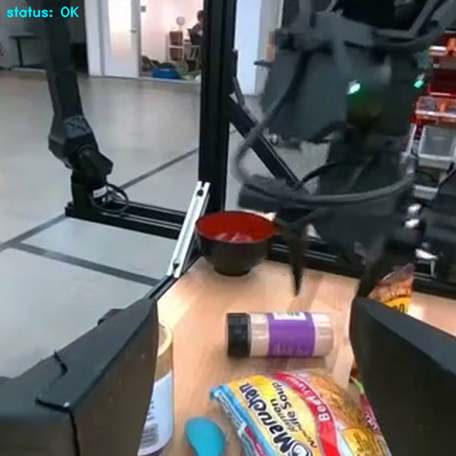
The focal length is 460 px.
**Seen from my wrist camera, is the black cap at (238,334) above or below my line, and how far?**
down 20.5 cm

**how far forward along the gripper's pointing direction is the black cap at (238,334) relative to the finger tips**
approximately 31.2 cm

